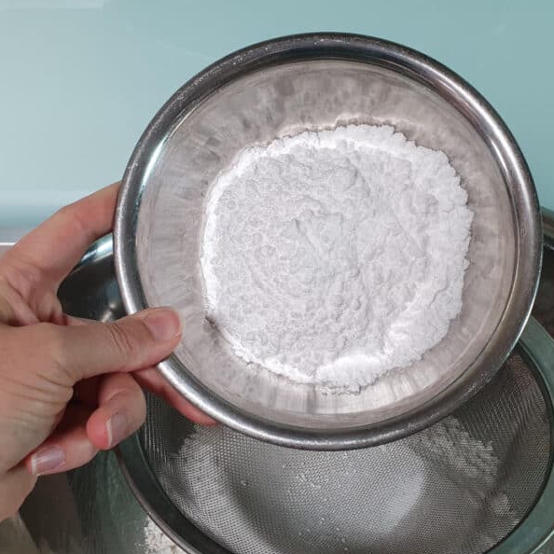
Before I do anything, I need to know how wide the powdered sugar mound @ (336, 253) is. about 9.9 centimeters
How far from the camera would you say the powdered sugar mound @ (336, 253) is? about 39.6 centimeters
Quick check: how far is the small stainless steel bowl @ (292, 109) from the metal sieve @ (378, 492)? about 17.8 centimeters
